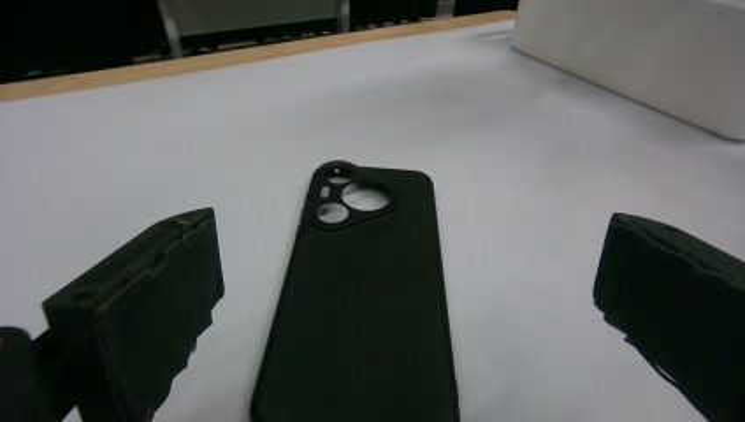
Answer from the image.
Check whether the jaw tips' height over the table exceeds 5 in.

no

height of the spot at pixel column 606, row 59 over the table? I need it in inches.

1.1 in

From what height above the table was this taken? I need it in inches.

6.1 in

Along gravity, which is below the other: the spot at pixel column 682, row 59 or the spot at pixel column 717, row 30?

the spot at pixel column 682, row 59

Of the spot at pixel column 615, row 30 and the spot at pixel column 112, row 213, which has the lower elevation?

the spot at pixel column 112, row 213

